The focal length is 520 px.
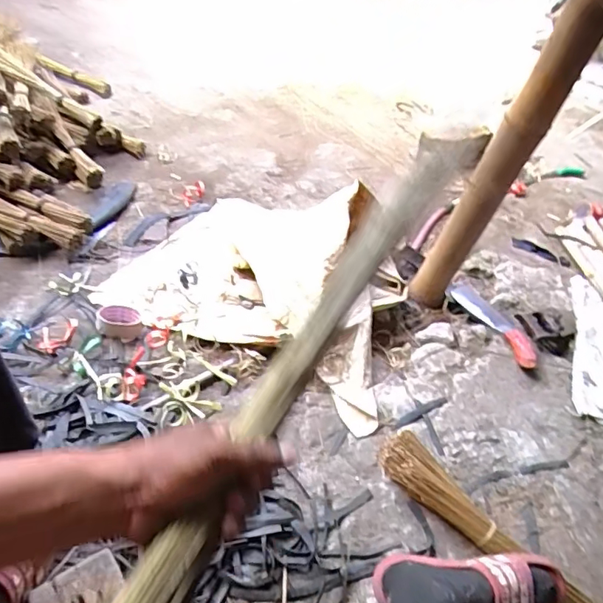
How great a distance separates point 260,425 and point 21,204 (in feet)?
3.86

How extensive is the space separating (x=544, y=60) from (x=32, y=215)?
45.11 inches

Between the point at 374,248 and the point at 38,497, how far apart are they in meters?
0.37

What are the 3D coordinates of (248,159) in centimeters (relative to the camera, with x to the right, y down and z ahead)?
(-18.0, -48.3, 176.8)

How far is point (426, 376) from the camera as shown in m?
1.07

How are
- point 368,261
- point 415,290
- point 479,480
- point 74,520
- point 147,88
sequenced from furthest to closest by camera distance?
point 147,88 → point 415,290 → point 479,480 → point 368,261 → point 74,520

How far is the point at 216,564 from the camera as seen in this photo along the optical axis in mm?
757

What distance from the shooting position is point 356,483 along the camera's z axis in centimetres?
87.4

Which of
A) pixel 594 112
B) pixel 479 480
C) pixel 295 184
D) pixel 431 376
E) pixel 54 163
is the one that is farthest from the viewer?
pixel 594 112

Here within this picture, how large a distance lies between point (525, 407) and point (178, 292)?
0.80 metres

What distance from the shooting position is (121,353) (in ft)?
3.60

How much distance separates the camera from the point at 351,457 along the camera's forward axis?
90.7 centimetres

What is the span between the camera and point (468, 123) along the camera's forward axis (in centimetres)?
217.7

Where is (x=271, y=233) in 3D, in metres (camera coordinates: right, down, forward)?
(-0.078, -0.180, 1.378)

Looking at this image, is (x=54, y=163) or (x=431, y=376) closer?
(x=431, y=376)

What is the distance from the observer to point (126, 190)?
151.0 centimetres

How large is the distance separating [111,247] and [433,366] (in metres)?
0.85

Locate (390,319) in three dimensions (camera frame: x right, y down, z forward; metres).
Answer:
(0.204, 0.041, 1.200)

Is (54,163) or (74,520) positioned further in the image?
(54,163)

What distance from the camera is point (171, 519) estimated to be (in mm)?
358

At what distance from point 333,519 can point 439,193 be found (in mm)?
1214

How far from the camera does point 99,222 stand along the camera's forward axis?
1.42m

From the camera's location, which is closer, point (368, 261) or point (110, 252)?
point (368, 261)
